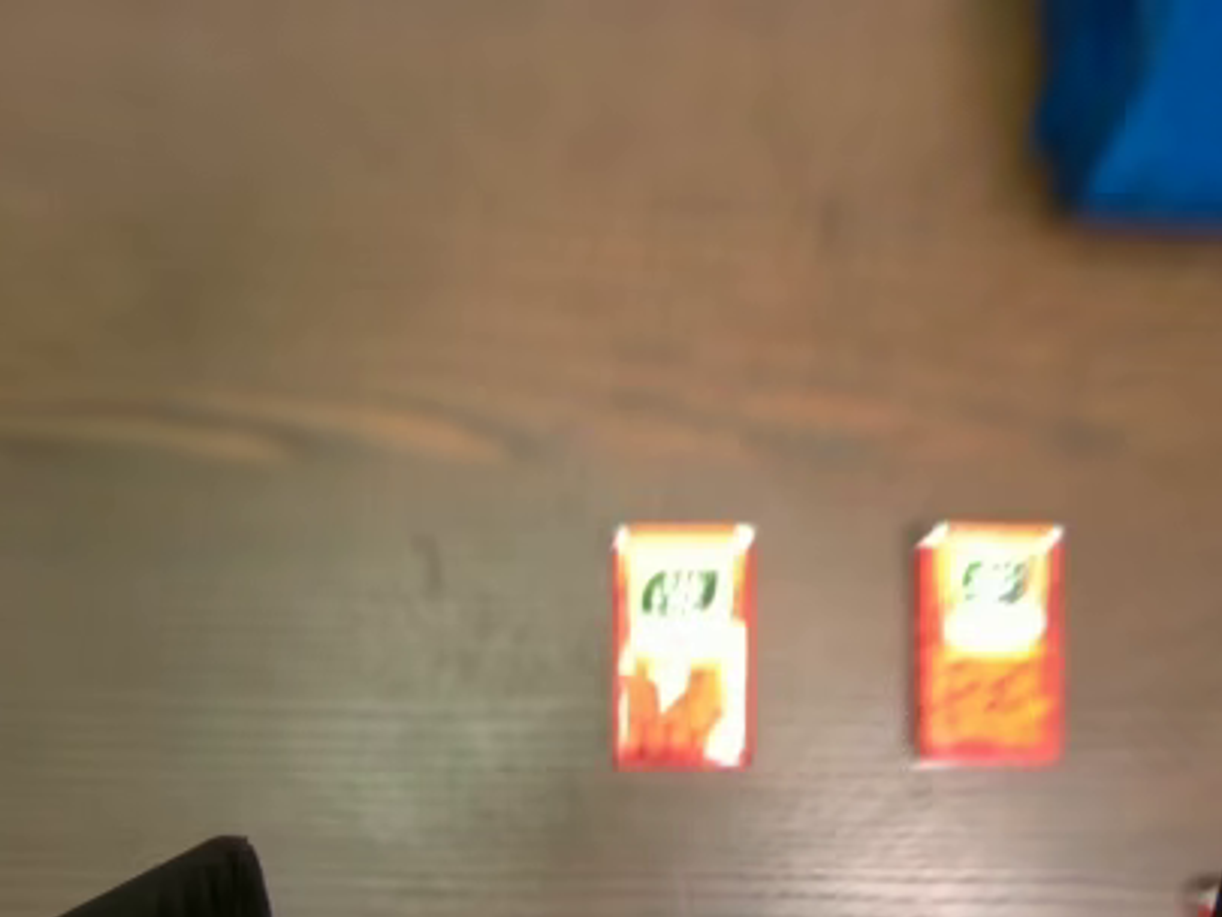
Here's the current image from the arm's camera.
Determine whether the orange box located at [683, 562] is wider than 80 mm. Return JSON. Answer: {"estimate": false}
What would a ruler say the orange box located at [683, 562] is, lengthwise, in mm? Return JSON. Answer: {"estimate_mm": 65}
